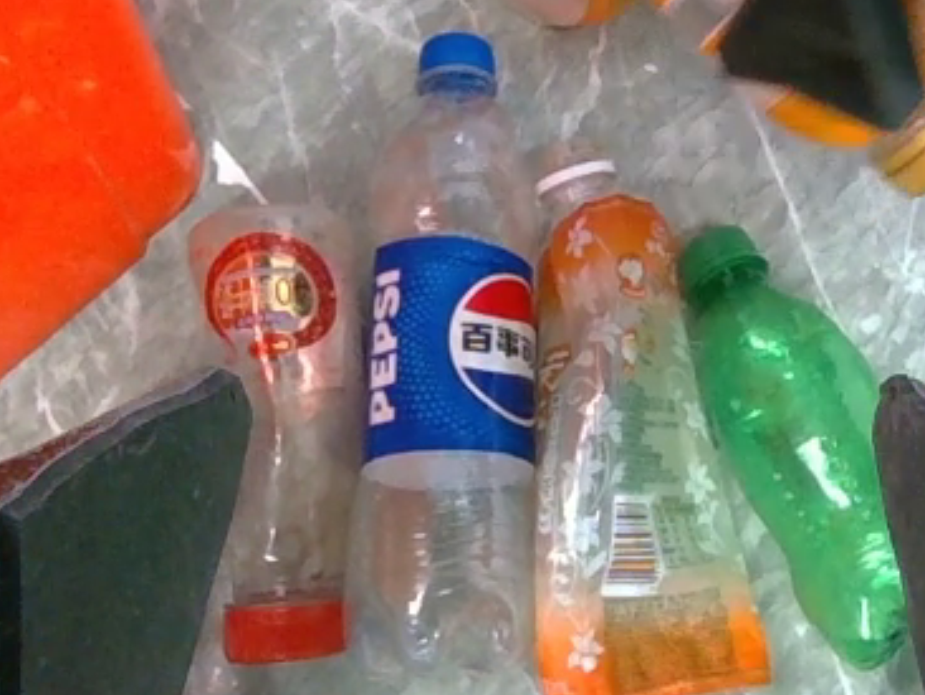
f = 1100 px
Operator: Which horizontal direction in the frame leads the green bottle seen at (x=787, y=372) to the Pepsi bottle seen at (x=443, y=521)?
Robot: Left
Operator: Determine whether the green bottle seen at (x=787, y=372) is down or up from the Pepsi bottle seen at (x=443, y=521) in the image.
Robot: Up
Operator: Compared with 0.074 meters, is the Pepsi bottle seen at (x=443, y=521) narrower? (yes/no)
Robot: Yes
